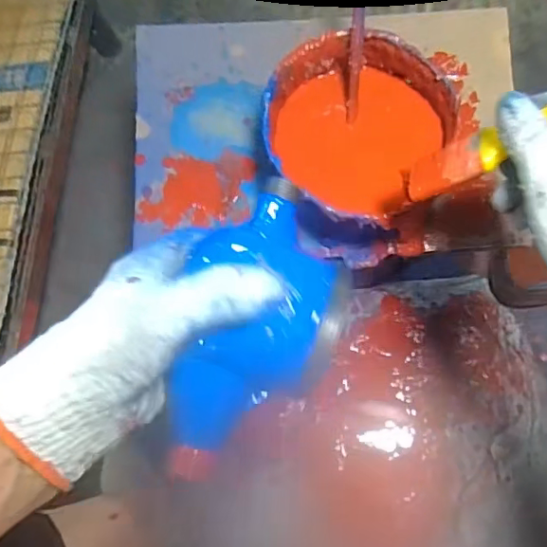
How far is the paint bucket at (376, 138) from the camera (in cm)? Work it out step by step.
Endpoints: (410, 45), (304, 231)
Real span ≈ 19.3 cm
Apparent span = sqrt((410 - 304)^2 + (231 - 45)^2) = 214 px
Focal length ≈ 540 px
Distance from the camera = focal length * real span / apparent span = 540 * 19.3 / 214 = 48.7 cm
